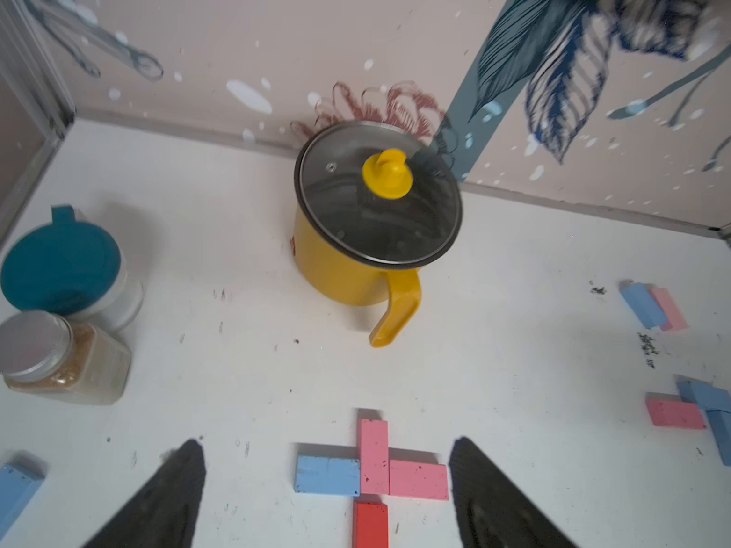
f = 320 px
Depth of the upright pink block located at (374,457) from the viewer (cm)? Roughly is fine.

~31 cm

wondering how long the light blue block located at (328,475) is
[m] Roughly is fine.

~0.06 m

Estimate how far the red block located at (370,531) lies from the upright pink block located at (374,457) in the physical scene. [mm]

~55 mm

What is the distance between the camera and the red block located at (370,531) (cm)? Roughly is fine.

~28 cm

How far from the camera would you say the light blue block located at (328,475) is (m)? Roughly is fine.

~0.29 m

